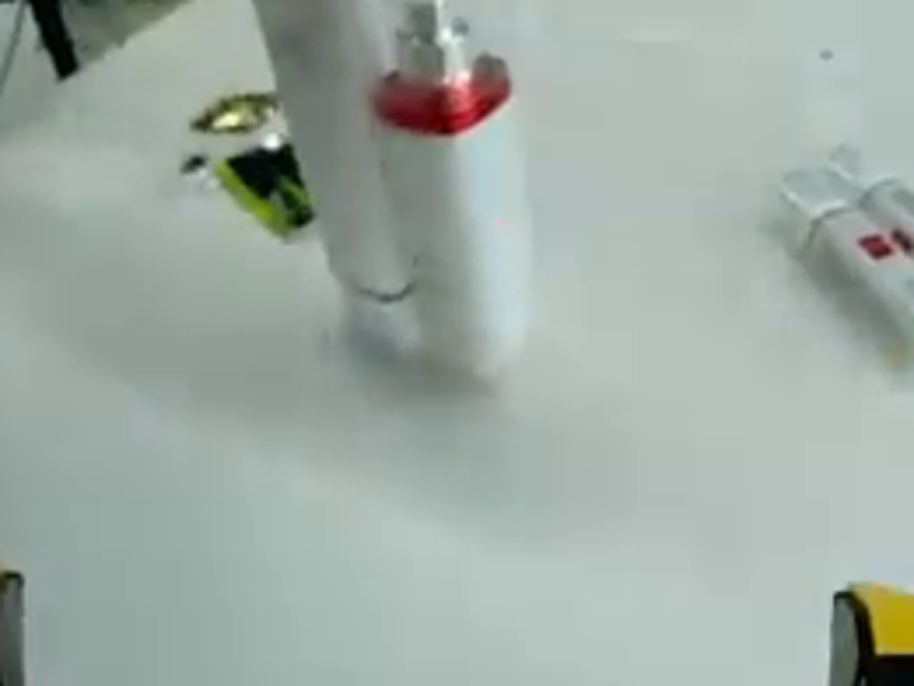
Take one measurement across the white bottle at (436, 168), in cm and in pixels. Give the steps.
Real size ≈ 4.6 cm
Endpoints: (385, 176), (520, 156)
Size in pixels = √((520 − 385)² + (176 − 156)²) = 136 px
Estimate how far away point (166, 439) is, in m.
0.306
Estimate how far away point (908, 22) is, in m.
0.500
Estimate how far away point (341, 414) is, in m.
0.302
